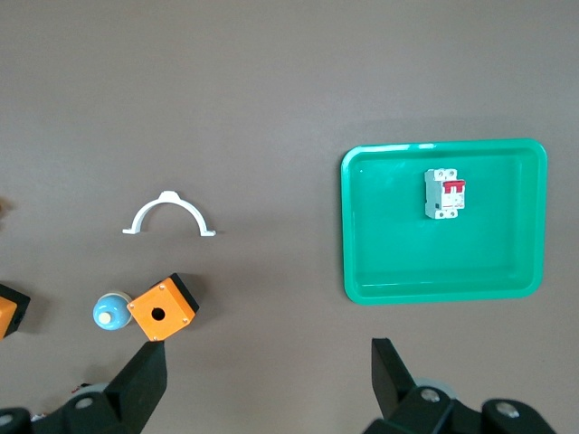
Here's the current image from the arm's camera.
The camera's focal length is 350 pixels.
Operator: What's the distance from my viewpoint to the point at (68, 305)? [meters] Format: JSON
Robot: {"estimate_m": 0.612}
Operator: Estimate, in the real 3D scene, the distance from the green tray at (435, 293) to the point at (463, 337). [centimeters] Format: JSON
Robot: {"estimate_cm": 11.6}
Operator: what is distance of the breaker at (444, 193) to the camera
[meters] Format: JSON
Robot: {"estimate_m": 0.523}
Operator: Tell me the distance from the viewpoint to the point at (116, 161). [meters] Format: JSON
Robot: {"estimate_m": 0.581}
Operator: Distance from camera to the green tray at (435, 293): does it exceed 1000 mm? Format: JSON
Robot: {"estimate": false}
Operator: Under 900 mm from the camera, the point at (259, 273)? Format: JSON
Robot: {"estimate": true}
